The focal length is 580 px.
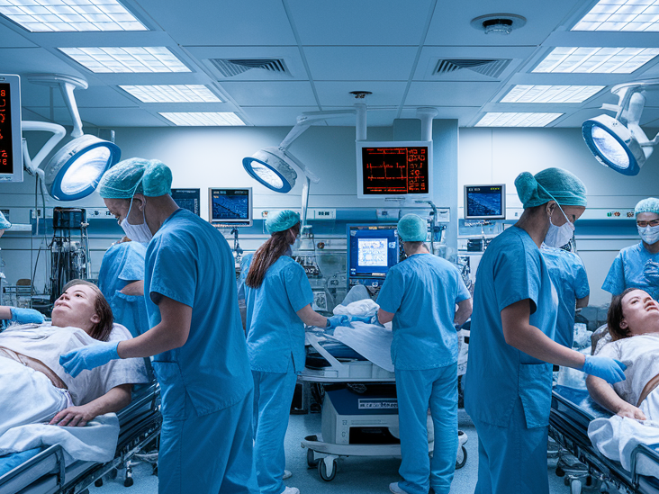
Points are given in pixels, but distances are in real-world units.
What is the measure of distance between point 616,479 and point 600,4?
2.67m

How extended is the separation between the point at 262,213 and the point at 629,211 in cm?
423

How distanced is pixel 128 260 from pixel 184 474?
6.09ft

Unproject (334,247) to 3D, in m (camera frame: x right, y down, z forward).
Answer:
(0.07, 0.00, 6.80)

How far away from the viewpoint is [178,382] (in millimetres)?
1982

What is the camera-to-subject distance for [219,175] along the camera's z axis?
668cm

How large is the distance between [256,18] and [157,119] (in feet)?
10.2

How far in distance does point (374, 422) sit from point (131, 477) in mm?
1540

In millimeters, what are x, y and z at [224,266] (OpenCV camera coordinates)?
(-378, 74, 2117)

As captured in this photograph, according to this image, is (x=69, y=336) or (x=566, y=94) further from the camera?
(x=566, y=94)

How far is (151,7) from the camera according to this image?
3431mm

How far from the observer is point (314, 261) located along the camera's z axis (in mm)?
6286

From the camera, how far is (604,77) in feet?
15.3

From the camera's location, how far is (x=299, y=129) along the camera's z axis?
4955mm

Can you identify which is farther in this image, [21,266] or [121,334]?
[21,266]

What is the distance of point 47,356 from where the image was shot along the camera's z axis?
97.1 inches

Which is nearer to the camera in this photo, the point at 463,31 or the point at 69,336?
the point at 69,336

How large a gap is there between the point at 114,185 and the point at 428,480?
2.42m

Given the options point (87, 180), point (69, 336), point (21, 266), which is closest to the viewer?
point (69, 336)

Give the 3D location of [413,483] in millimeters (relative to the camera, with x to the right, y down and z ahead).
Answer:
(495, 1389, 3321)

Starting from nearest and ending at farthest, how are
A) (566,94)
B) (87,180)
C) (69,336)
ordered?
1. (69,336)
2. (87,180)
3. (566,94)

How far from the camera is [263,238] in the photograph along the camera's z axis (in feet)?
22.2

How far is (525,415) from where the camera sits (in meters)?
1.95
